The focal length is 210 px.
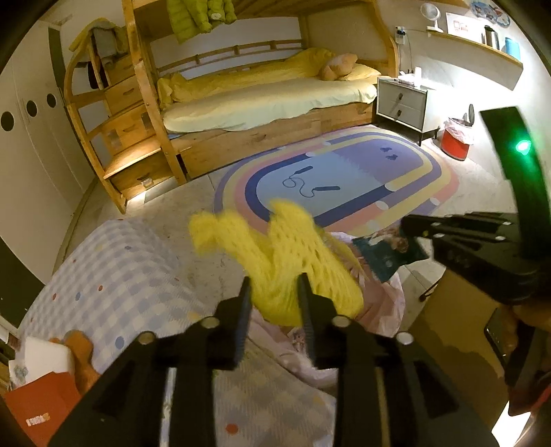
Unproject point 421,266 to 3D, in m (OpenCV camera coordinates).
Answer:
(0.515, 0.120, 0.608)

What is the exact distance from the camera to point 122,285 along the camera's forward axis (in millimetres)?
207

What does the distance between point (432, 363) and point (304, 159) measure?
1.197m

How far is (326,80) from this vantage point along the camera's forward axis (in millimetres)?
1463

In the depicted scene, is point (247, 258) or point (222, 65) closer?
point (247, 258)

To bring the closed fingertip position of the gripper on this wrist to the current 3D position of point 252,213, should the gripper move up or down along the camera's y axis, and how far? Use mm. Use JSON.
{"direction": "up", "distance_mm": 116}

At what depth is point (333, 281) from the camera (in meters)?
0.129

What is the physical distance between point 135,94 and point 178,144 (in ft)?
2.857

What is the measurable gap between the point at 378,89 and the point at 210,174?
1.382 metres

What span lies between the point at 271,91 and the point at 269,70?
3.245ft

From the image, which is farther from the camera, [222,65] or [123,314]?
[222,65]

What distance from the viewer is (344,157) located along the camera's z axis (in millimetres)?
1115

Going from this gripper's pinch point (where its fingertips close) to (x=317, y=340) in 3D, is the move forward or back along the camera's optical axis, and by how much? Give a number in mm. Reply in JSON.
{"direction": "back", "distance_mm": 60}

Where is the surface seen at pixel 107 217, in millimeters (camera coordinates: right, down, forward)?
(-1136, -102, 1112)

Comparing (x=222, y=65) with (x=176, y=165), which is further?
(x=222, y=65)

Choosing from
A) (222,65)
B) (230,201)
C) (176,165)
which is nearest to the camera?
(230,201)

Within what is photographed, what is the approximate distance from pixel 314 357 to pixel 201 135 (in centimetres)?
119.7

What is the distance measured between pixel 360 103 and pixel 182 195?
4.609ft

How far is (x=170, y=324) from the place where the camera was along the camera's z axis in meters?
0.176

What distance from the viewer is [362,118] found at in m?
1.389

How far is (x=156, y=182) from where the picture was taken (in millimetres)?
1212

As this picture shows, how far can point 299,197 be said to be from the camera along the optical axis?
0.925m

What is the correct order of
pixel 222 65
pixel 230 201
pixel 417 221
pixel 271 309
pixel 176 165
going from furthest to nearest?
pixel 222 65
pixel 176 165
pixel 230 201
pixel 417 221
pixel 271 309

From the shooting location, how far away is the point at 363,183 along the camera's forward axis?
3.081 ft

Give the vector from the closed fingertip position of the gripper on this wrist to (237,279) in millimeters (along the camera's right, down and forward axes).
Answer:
(-123, 120, 562)

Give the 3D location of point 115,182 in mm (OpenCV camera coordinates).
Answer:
(-1029, -328, 1057)

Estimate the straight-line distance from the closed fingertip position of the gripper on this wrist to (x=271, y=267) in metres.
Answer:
0.017
